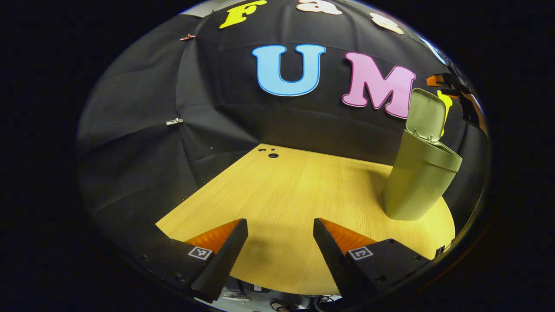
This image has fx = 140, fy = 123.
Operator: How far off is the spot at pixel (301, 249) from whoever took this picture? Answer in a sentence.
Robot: Relative to the camera, the spot at pixel (301, 249) sits at a depth of 26.0 centimetres.
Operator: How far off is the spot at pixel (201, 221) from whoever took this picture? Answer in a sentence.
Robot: Relative to the camera, the spot at pixel (201, 221) sits at a depth of 30.6 centimetres.
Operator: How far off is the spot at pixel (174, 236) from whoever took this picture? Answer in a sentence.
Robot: Relative to the camera, the spot at pixel (174, 236) sits at a depth of 22.8 centimetres.
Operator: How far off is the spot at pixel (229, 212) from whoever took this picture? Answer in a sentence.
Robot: Relative to the camera, the spot at pixel (229, 212) sits at a depth of 35.4 centimetres.
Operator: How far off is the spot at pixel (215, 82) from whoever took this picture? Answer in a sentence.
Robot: Relative to the camera, the spot at pixel (215, 82) sits at a depth of 60.7 centimetres.
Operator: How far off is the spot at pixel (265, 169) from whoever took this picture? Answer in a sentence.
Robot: Relative to the camera, the spot at pixel (265, 169) sits at a depth of 60.4 centimetres.
